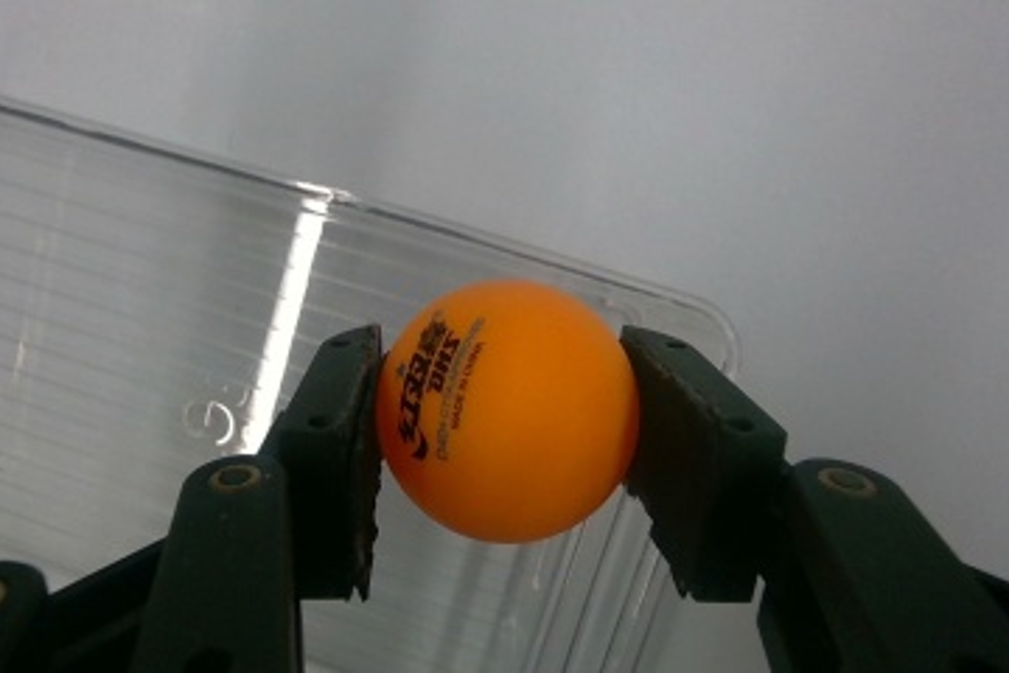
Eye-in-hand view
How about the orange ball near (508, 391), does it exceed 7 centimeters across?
No

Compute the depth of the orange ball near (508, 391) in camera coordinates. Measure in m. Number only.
0.072

